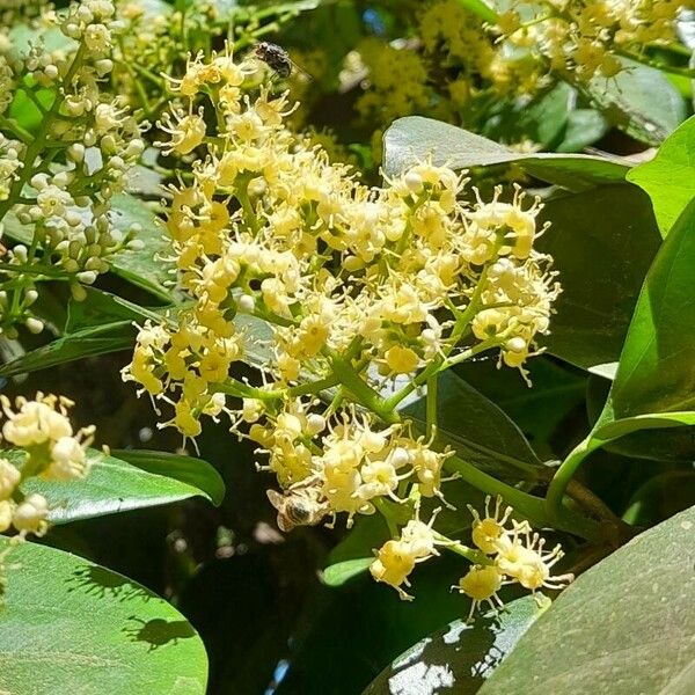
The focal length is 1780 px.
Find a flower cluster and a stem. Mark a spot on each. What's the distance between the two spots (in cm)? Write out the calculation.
Flower cluster: pixel (328, 297), depth: about 38.1 cm
Stem: pixel (525, 502), depth: about 40.0 cm
Difference in the image plane: about 6.3 cm
Depth difference = 40.0 - 38.1 = 1.9 cm
Straight-line distance = sqrt(difference in the image plane^2 + depth difference^2) = sqrt(6.3^2 + 1.9^2) = 6.6 cm
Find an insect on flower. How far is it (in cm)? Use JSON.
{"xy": [299, 504], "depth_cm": 37.3}
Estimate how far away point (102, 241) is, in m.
0.442
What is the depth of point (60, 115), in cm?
44.4
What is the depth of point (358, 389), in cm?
37.7
